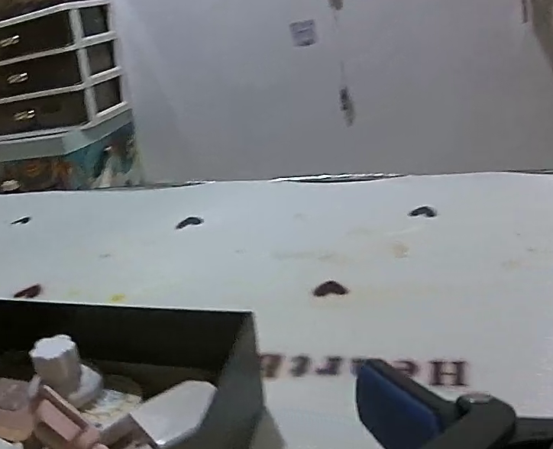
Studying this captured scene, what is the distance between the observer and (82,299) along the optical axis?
498mm

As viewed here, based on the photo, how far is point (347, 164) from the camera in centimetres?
133.6

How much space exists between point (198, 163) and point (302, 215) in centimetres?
85.1

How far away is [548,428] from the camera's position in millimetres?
83

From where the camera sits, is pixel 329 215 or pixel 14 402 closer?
pixel 14 402

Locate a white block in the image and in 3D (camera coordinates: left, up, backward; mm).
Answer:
[173,413], at (55, -106, -301)

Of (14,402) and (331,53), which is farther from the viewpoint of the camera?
(331,53)

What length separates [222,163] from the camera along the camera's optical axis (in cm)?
140.8

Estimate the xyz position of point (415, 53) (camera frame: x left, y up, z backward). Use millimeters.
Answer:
(-318, 374, -1199)

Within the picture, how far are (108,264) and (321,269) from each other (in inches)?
8.61

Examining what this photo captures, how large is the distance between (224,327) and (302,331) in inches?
4.17

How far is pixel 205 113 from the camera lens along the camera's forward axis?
137.4 cm

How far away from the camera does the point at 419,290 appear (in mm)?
450

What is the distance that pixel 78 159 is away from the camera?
119.3 centimetres

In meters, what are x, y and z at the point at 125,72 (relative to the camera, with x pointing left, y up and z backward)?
(0.378, 0.392, -1.381)

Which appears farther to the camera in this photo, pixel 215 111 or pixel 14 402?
pixel 215 111

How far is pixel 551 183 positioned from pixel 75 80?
39.08 inches

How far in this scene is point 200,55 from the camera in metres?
1.32
